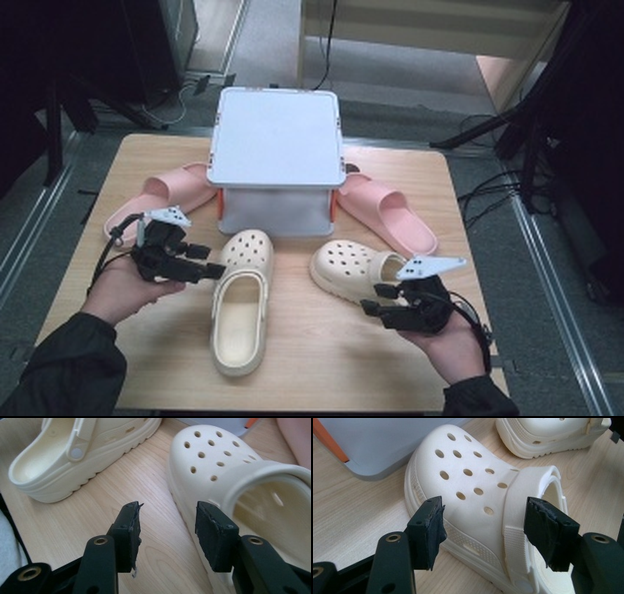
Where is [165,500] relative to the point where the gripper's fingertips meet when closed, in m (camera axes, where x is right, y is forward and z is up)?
(0.005, 0.112, 0.014)

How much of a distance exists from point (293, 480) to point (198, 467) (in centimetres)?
7.6

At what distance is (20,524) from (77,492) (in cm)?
9.9

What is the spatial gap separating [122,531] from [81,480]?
20.5cm

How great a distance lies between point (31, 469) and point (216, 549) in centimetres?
28.5

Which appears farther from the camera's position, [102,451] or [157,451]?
[157,451]

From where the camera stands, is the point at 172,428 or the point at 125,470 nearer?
the point at 125,470

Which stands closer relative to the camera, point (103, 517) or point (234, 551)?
point (234, 551)

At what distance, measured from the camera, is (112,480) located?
10.03 inches

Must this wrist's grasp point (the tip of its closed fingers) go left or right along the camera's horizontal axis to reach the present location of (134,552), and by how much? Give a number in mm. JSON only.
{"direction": "left", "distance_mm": 20}

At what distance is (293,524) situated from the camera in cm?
11.1

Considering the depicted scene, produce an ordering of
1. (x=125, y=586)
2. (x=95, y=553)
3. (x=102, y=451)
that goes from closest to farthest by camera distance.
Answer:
(x=95, y=553)
(x=125, y=586)
(x=102, y=451)

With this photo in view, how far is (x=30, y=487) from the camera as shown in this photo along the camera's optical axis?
8.41 inches

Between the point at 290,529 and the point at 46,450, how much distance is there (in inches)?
12.70

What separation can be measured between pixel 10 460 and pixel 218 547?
0.42 meters

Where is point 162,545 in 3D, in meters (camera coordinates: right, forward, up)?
(0.009, 0.198, -0.049)

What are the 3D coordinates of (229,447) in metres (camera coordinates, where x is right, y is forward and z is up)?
(0.083, 0.177, 0.065)

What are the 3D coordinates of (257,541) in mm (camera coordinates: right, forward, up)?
(44, 69, -15)

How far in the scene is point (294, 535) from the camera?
0.12m

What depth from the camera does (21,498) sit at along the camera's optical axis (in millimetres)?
269

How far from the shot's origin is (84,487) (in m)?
0.26

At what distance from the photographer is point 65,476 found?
0.23 meters

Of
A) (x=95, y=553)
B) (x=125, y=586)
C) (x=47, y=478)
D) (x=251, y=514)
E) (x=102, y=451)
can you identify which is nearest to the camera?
(x=95, y=553)

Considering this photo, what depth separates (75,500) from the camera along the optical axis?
0.817ft

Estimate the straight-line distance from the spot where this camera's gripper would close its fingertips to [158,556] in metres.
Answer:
0.10

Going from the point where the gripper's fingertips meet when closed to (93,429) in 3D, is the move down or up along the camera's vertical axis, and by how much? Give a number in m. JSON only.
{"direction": "up", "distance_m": 0.107}

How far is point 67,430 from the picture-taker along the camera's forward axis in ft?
0.84
